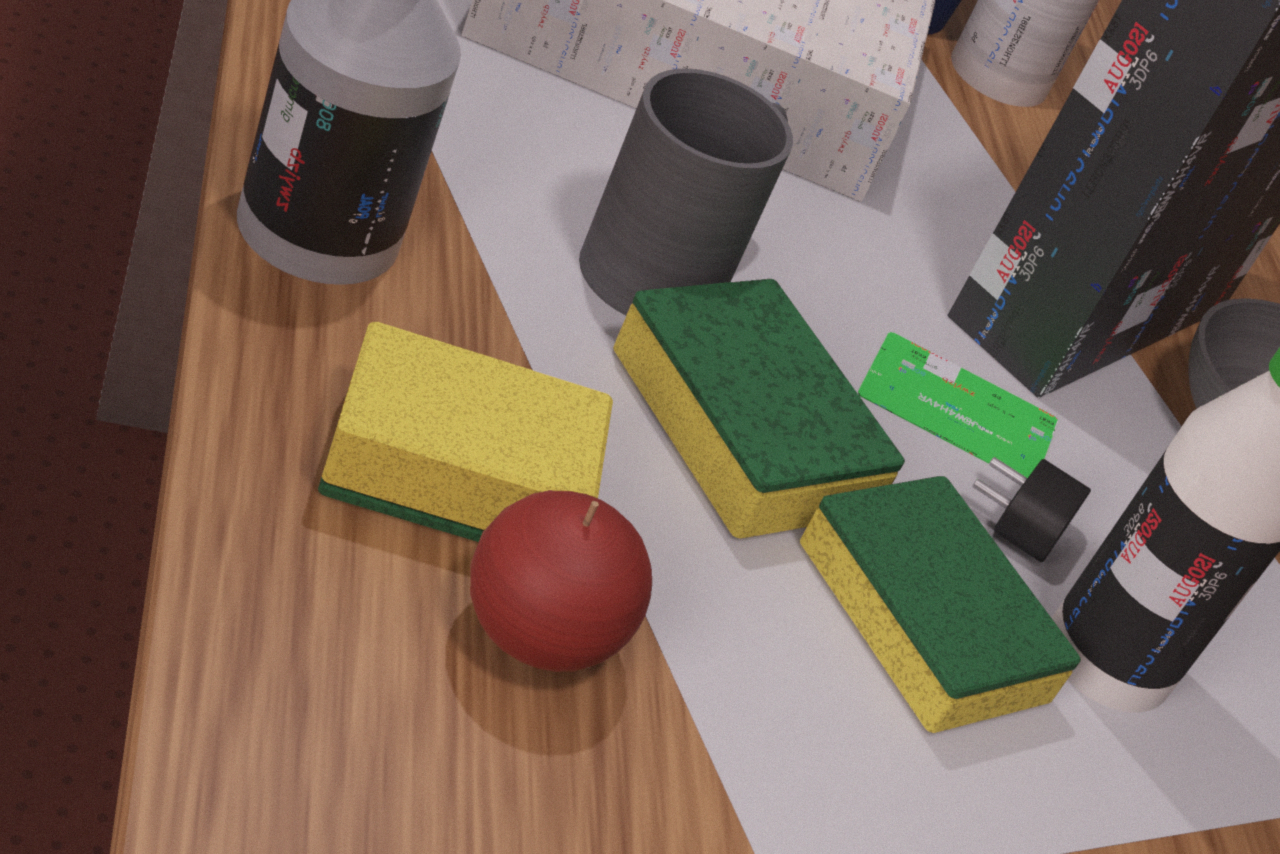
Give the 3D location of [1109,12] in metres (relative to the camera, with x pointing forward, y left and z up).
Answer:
(1.268, -0.281, 0.248)

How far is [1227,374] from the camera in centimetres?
100.9

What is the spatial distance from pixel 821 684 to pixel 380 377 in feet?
0.652

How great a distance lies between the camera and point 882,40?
1.026 m

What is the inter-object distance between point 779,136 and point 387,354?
0.682 feet

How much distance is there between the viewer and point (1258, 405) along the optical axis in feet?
2.467

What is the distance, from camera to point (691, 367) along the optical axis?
84.5 centimetres

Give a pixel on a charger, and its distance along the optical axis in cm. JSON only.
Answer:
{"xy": [1036, 506], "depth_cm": 86.7}

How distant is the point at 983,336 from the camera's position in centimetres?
97.4

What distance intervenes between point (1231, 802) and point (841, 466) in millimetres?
197

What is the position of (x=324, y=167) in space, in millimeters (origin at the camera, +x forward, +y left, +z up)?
(823, 122, 101)

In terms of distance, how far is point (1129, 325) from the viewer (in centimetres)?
97.8

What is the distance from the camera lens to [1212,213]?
3.104 feet

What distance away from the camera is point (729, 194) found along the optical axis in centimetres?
86.5

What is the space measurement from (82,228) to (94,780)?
606 mm

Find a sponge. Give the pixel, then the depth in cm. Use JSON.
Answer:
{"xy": [458, 434], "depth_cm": 76.9}

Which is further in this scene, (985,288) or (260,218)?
(985,288)

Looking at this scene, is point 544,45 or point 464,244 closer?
point 464,244

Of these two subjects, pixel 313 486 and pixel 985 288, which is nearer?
pixel 313 486
